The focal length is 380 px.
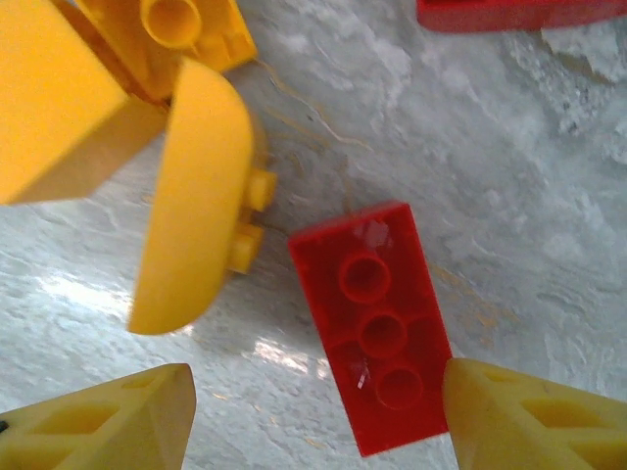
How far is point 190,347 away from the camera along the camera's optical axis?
123 mm

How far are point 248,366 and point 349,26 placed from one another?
0.354ft

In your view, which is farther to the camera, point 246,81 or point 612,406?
point 246,81

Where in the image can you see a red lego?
(377, 322)

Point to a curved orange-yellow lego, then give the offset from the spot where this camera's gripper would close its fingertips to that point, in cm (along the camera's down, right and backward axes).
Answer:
(191,206), offset (-4.2, -2.8, 0.9)

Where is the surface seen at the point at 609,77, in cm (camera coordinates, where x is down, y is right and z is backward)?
(-4.6, 8.6, -11.1)

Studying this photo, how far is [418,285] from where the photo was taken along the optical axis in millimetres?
101

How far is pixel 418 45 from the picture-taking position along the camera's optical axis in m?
0.11

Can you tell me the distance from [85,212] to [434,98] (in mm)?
110

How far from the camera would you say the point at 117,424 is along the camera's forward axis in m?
0.06

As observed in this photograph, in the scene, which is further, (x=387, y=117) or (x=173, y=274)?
(x=387, y=117)

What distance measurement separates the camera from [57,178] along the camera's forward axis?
93mm

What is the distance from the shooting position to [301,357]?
0.404ft

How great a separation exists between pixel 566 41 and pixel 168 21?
109mm

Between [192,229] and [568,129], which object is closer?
[192,229]

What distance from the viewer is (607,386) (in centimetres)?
12.6

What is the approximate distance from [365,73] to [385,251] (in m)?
0.05

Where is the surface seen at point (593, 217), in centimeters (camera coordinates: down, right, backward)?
(-0.5, 8.6, -11.7)

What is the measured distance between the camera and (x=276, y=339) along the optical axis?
12.2 centimetres
